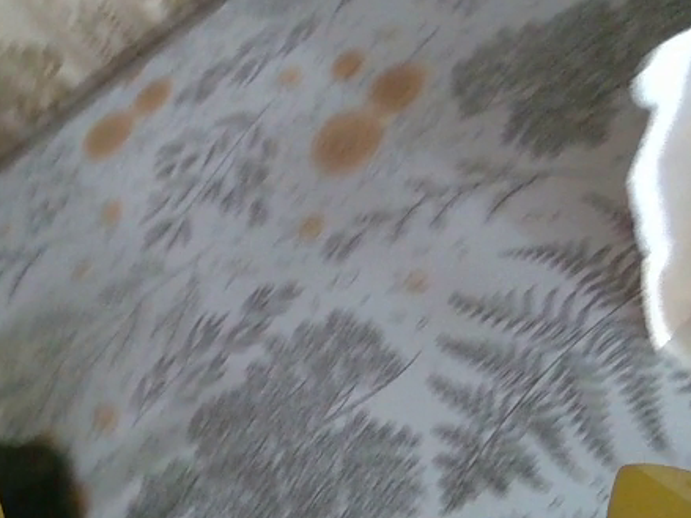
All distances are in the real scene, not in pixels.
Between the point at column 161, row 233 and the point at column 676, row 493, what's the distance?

31.5 cm.

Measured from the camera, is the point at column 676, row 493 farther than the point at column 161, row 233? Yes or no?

No.

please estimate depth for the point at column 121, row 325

33.5 cm.

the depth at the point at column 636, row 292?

25.2 cm.

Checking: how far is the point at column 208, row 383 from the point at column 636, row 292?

19.5 cm.

